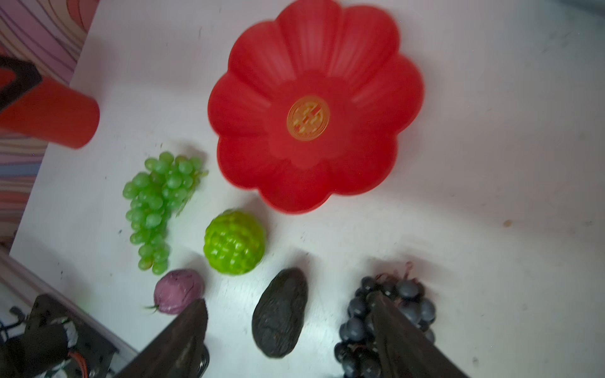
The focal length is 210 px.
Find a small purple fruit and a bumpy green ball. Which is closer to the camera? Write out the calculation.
Small purple fruit: at (178, 291), depth ~ 26.9 cm
Bumpy green ball: at (234, 242), depth ~ 24.3 cm
Depths: 24.3 < 26.9
Closer to the camera: bumpy green ball
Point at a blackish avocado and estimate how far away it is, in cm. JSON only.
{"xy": [279, 314], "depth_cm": 22.5}
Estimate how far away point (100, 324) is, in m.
0.342
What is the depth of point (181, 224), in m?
0.331
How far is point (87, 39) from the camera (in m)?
0.463
